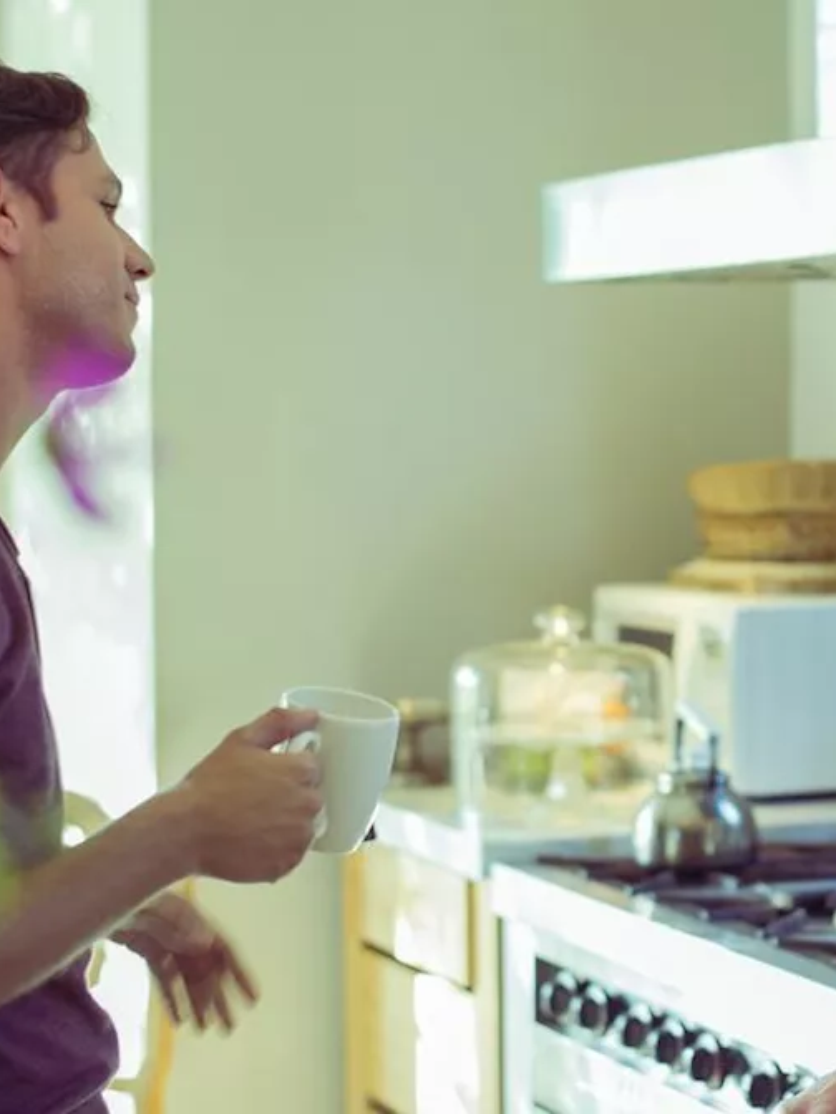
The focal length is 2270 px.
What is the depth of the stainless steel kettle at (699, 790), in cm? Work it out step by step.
Endpoints: (686, 704), (686, 872)
Physical size ≈ 22.6 cm
Size in pixels = 872 − 704 = 168 px
Depth = focal length × physical size ÷ size in pixels = 2270 × 22.6 ÷ 168 = 305.4 cm
